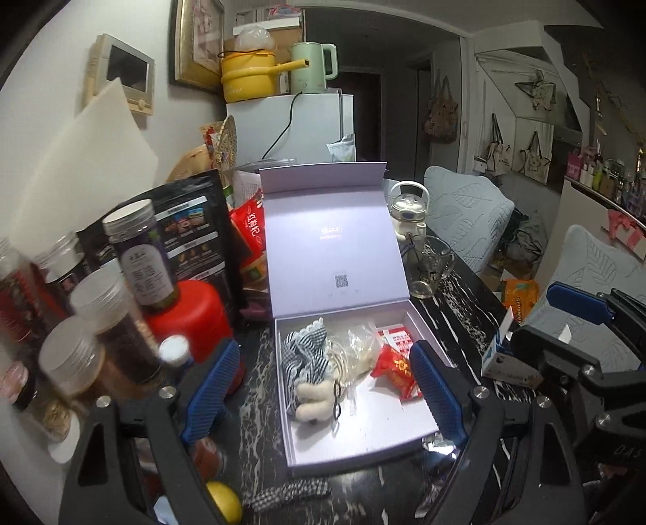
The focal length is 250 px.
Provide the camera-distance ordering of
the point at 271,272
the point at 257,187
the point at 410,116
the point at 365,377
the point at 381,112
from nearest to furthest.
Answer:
the point at 365,377 → the point at 271,272 → the point at 257,187 → the point at 410,116 → the point at 381,112

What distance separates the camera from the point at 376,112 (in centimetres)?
315.3

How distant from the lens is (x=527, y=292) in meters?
1.134

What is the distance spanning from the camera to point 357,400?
0.303 meters

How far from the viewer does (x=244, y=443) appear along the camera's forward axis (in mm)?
252

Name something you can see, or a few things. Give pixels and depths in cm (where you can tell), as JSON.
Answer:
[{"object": "yellow ball", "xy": [224, 501]}, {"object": "glass mug", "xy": [429, 271]}, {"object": "open lilac box", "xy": [379, 432], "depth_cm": 26.0}, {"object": "cream plush", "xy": [313, 402], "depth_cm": 25.4}, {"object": "red canister", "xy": [190, 315], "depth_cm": 24.0}]

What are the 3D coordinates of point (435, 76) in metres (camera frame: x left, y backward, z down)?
(-1.097, -1.639, -1.903)

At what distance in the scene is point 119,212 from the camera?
7.23 inches

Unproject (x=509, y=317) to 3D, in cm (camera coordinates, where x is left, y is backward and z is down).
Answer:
(-26.2, -26.9, 6.2)

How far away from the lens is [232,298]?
0.390 m

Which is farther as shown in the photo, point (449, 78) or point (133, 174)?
point (449, 78)

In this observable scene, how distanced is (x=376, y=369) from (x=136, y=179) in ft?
1.752

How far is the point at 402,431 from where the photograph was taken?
25.7 cm

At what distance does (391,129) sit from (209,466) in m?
3.901

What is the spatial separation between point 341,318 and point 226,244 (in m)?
0.209

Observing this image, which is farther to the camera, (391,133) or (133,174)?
(391,133)

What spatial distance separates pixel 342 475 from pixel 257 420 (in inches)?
5.27

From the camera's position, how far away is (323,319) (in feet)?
1.239
